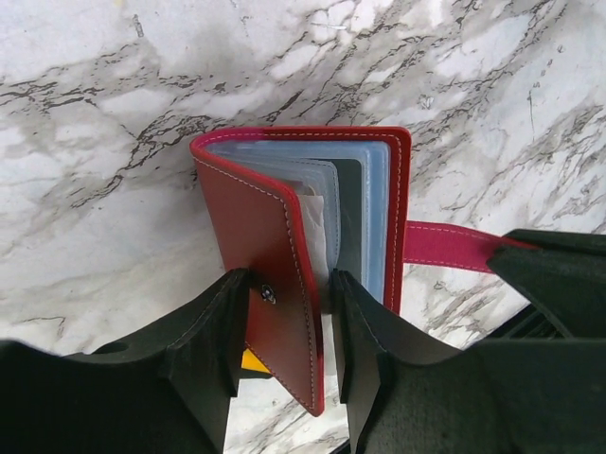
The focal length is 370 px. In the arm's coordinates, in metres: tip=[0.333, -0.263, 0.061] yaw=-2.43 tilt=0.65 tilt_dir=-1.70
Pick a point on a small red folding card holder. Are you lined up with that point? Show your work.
Small red folding card holder: at (253, 205)
Spot straight below the gripper: (289, 278)
Error right in the image ≈ -0.016 m
Error up in the image ≈ 0.038 m
Image right, in the arm's axes = (cos(yaw), sin(yaw)) = (cos(-2.43), sin(-2.43)) = (-0.757, -0.653)
Image up, in the arm's axes = (-sin(yaw), cos(yaw)) = (0.653, -0.757)
Move = error right * image right + error up * image up = -0.016 * (-0.757, -0.653) + 0.038 * (0.653, -0.757) = (0.037, -0.018) m
Target = tip + move = (0.333, -0.263) + (0.037, -0.018) = (0.370, -0.281) m
Distance to move = sqrt(0.037^2 + (-0.018)^2) = 0.041 m
Lined up (within 0.02 m)? 0.041 >= 0.02, so no
